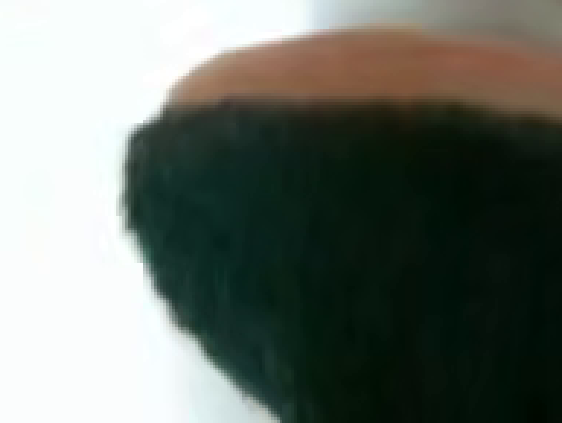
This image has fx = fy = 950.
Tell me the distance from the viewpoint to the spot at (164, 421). ~16.9 centimetres
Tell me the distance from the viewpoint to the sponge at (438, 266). ~7.2 centimetres
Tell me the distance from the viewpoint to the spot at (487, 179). ~7.1 centimetres
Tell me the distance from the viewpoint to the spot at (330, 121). ~7.3 centimetres
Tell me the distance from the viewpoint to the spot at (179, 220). ~7.9 centimetres
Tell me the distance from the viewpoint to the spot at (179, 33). ~14.3 centimetres
